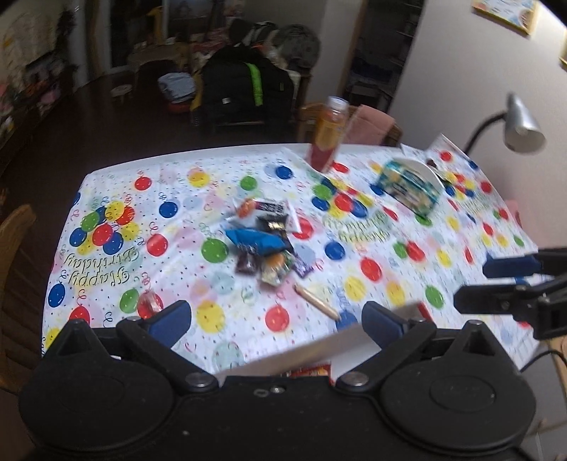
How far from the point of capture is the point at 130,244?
16.31 inches

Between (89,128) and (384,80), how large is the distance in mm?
3723

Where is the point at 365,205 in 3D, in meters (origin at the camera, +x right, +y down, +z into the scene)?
(0.195, -0.081, 0.566)

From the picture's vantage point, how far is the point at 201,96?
5.554 ft

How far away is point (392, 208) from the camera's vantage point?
23.11 inches

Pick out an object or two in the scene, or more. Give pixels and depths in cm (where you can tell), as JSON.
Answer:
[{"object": "red candy", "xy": [149, 305], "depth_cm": 34.3}, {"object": "thin sausage stick", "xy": [317, 301], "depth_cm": 39.7}, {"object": "desk lamp", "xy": [521, 124]}, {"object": "white box", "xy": [318, 351], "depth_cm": 28.7}]

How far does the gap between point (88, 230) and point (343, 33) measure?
89.83 inches

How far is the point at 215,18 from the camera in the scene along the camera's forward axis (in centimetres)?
319.5

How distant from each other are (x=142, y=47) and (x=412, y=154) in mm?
4060

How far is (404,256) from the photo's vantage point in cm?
49.2

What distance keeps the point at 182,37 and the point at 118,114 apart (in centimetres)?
242.4

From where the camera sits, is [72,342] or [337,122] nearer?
[72,342]

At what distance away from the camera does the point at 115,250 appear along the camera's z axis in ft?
1.31

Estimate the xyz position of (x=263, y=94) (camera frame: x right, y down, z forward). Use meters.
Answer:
(-0.112, -1.100, 1.765)

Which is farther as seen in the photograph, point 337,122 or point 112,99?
point 112,99

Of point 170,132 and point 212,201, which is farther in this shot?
point 170,132

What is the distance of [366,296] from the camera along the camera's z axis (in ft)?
1.38

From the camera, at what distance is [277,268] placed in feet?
1.29
